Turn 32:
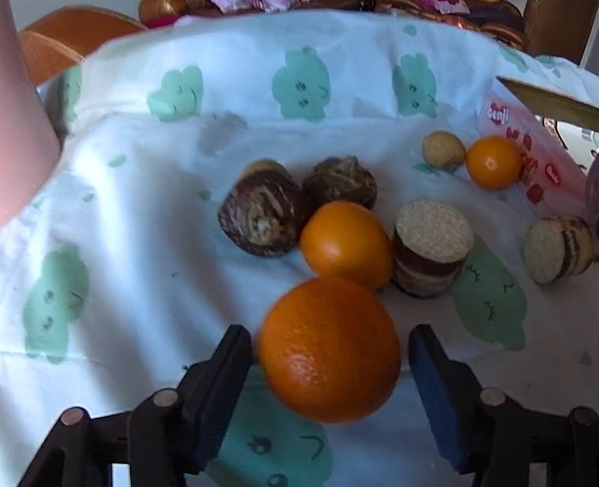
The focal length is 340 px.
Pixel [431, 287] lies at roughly 132 millimetres from the camera.
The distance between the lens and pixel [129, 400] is 106 millimetres.
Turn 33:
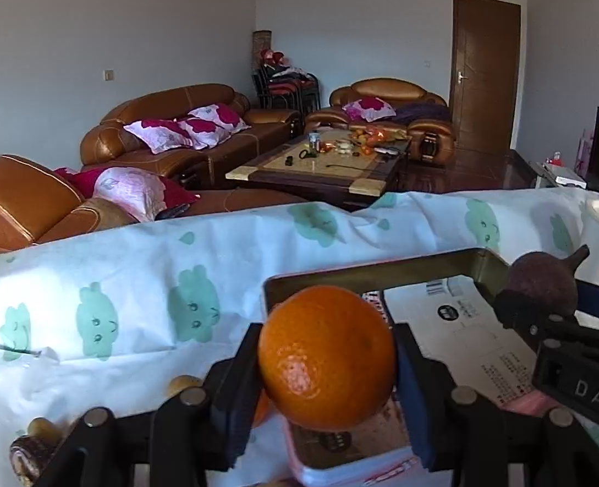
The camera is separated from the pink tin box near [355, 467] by 121 millimetres.
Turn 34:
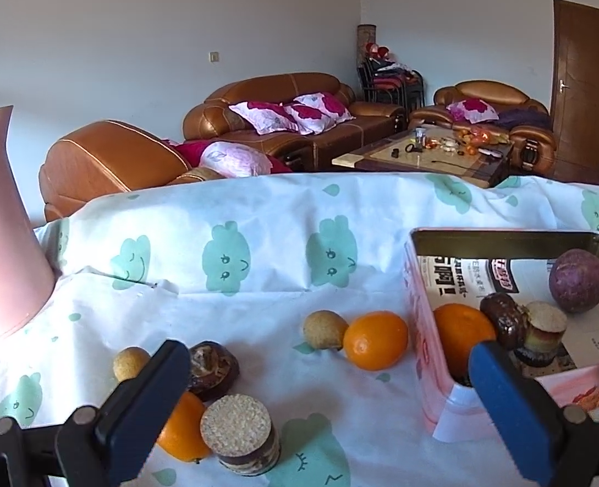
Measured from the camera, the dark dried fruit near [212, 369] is 180 millimetres away.
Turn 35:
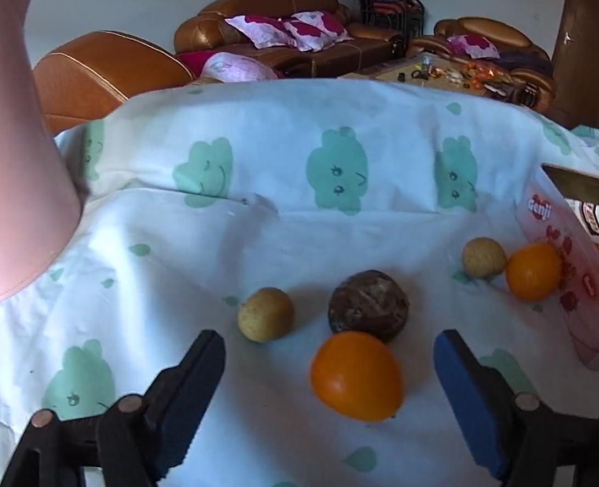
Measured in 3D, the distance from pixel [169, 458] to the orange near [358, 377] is 75 millimetres.
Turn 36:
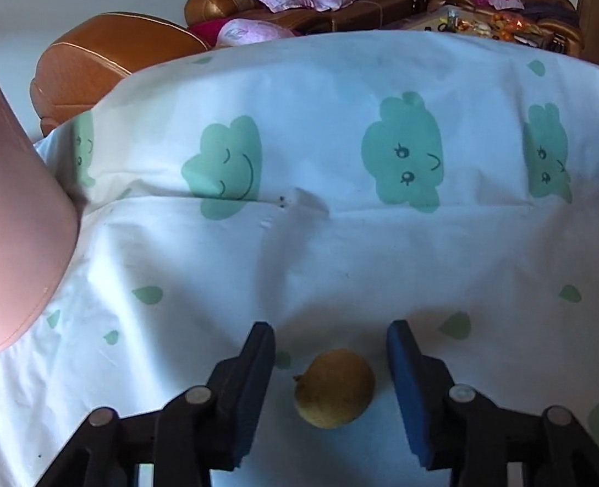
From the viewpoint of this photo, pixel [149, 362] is 117 millimetres away.
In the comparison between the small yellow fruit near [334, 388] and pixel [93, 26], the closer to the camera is the small yellow fruit near [334, 388].
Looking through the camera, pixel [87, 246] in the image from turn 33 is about 266 millimetres away.
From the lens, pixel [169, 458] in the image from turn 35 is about 64 millimetres away.
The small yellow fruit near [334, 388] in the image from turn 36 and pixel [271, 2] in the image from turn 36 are 2290 millimetres apart.
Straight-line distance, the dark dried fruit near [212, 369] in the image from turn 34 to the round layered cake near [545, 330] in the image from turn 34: 200 millimetres.
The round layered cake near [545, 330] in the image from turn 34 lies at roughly 158 millimetres from the camera.
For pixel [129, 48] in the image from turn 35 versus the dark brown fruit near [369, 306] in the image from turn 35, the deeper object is pixel [129, 48] in the image from turn 35.
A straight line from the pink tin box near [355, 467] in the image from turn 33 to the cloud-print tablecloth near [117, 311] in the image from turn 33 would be 220 millimetres long.
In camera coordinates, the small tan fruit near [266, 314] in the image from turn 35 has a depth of 146 millimetres.
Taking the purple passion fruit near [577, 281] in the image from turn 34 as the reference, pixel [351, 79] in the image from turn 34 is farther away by 3859 millimetres.
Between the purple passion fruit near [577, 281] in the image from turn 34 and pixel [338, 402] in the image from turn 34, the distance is 190 millimetres.
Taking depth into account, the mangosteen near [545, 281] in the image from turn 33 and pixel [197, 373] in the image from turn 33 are 227 millimetres apart.
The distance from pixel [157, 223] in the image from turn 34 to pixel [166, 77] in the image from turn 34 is 2458 millimetres.
